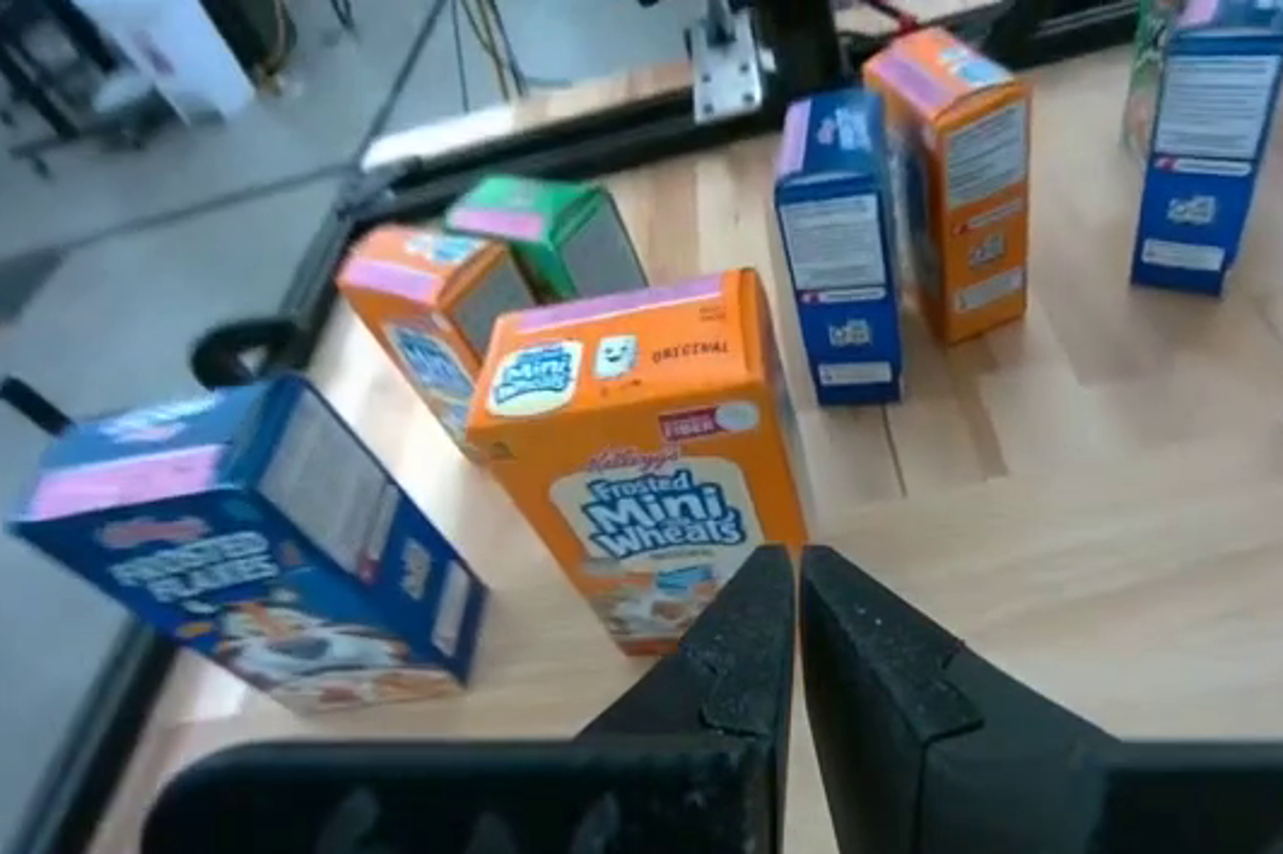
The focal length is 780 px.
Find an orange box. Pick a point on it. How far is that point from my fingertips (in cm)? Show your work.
Where the fingertips would meet: pixel (795, 578), depth ≈ 11.0 cm
Orange box: pixel (633, 425), depth ≈ 17.8 cm
Forward = object depth - fingertip depth = 17.8 - 11.0 = 6.8 cm
Right of the fingertips ≈ -3.1 cm
Down from the fingertips ≈ -2.3 cm
Distance = √(forward² + right² + down²) = √(6.8² + (-3.1)² + (-2.3)²) = 7.8 cm
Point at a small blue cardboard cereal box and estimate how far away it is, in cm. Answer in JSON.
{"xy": [215, 502], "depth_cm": 19.4}
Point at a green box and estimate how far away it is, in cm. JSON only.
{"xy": [553, 218], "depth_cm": 32.0}
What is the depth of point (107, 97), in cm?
339.1
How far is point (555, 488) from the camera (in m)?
0.195
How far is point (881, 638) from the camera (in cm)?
7.5
